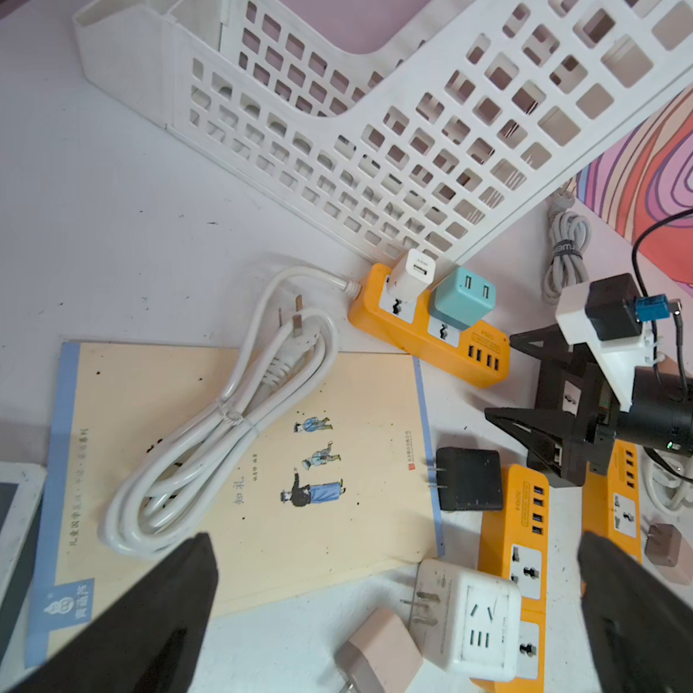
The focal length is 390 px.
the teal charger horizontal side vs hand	right
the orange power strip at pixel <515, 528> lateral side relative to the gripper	right
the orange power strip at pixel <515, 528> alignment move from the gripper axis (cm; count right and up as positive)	[10.4, -19.1]
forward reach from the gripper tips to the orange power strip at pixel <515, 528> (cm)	16.3
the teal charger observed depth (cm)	32.1
